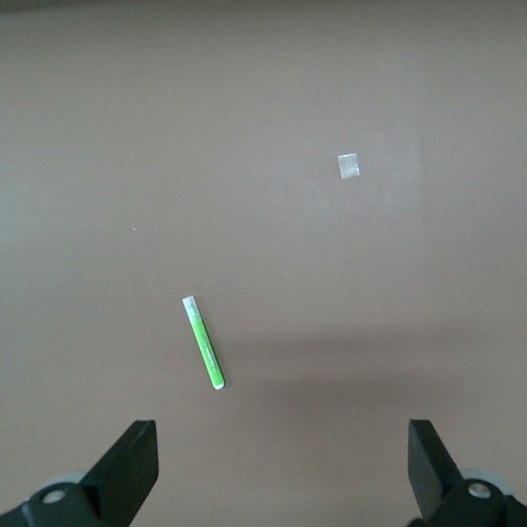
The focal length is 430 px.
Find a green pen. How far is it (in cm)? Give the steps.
Pixel: (189, 302)
Edge pixels: (187, 298), (220, 388)
Size in the image = sqrt((220 - 187)^2 + (388 - 298)^2) = 96 px
True size ≈ 12.9 cm
Depth = focal length * true size / size in the image = 430 * 12.9 / 96 = 57.8 cm
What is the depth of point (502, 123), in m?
0.523
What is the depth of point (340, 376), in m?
0.565
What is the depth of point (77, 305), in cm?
59.0
